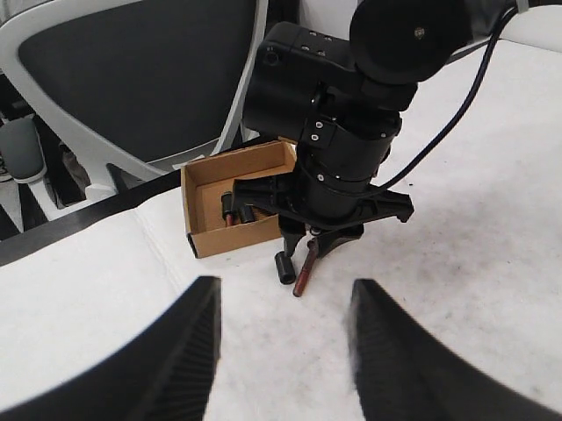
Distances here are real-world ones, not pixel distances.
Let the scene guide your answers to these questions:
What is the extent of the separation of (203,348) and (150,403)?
3.4cm

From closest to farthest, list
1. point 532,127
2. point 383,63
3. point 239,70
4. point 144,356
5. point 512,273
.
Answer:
point 144,356 → point 383,63 → point 512,273 → point 532,127 → point 239,70

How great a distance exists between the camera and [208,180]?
62.8cm

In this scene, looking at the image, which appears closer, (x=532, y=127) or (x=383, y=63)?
(x=383, y=63)

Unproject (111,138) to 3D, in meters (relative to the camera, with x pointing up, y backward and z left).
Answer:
(0.103, -0.838, 0.326)

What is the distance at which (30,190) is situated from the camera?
3.315 feet

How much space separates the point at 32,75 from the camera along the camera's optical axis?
68.7 centimetres

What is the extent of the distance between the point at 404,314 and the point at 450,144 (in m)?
0.575

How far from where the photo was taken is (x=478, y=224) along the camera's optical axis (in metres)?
0.488

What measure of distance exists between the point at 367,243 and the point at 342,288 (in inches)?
2.72

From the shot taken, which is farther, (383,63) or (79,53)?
(79,53)

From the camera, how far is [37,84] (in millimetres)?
697

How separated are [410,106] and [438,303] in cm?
40.6

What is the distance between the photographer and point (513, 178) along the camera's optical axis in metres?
0.543

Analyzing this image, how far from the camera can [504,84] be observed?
739 millimetres

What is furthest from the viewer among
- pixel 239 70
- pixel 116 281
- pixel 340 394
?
pixel 239 70

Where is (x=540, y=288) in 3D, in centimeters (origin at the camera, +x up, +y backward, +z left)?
(-9.1, -41.2, -24.3)

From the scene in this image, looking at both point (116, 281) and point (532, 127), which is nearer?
point (116, 281)

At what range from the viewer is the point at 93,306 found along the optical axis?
0.472m

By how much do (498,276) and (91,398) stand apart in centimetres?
44.2

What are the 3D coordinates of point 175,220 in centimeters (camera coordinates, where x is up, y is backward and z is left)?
(-3.8, -57.0, 14.0)

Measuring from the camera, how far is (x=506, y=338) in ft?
1.235

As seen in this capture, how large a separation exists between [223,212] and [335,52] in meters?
0.303
